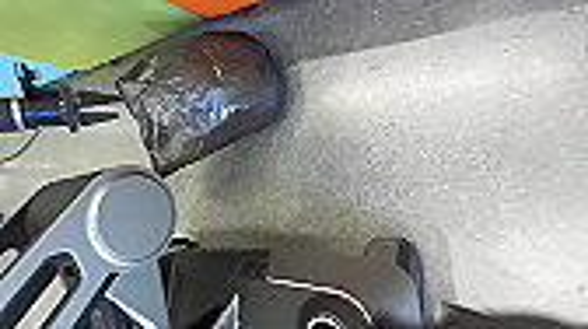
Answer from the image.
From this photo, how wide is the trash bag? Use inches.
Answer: about 11.2 inches
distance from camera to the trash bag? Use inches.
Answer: about 23.7 inches
